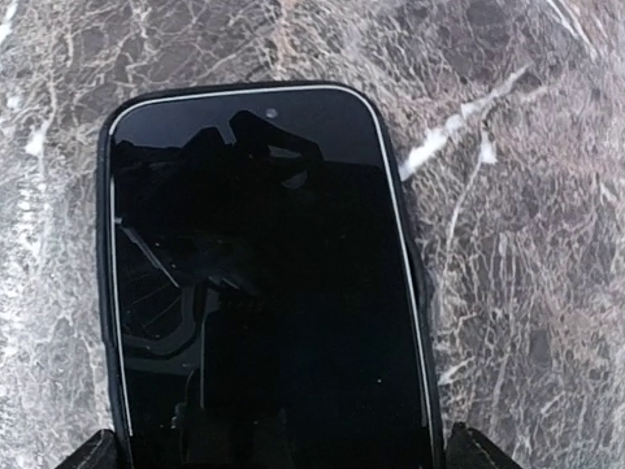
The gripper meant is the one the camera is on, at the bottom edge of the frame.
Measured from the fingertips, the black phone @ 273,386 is 1.7 centimeters away.
